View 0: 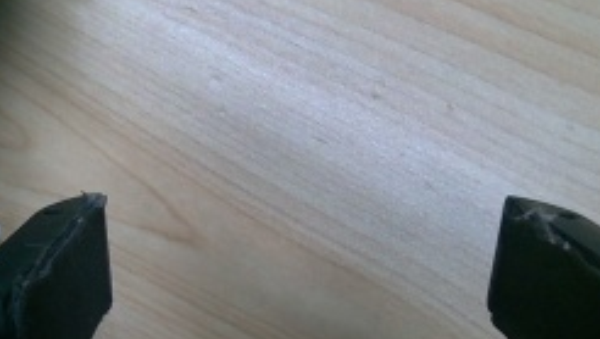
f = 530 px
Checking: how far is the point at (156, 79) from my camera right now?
Roughly 138 millimetres
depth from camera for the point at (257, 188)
Roughly 134 millimetres
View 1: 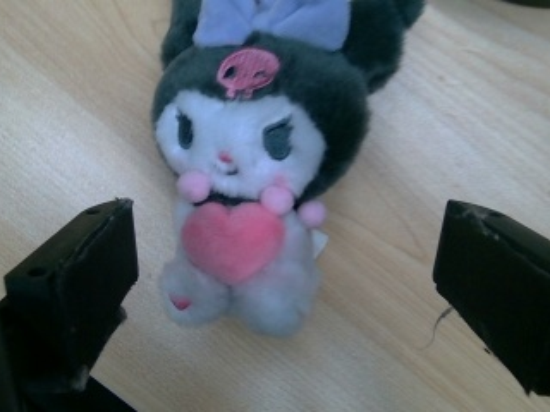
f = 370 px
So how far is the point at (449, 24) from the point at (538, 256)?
Roughly 125 millimetres
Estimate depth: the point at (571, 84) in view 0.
Roughly 152 millimetres
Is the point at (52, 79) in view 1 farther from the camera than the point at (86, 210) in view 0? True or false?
True
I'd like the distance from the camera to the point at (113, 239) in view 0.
Roughly 127 millimetres
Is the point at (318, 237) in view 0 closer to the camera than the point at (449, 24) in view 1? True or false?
True
